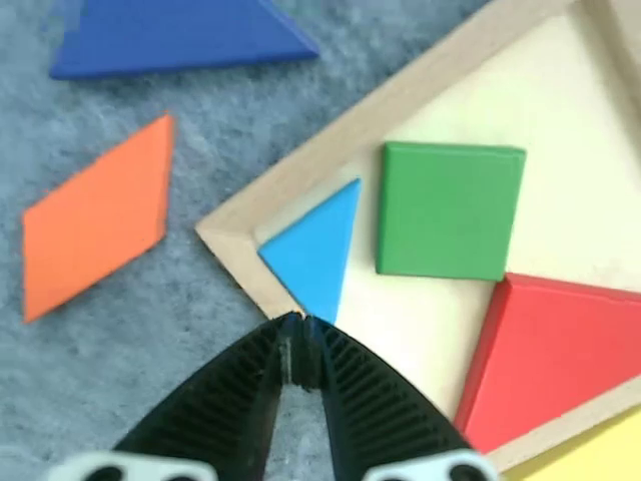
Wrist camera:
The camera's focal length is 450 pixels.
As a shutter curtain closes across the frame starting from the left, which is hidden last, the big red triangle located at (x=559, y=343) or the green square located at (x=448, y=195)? the big red triangle
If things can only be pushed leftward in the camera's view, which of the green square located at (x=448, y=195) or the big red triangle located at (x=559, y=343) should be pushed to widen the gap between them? the green square
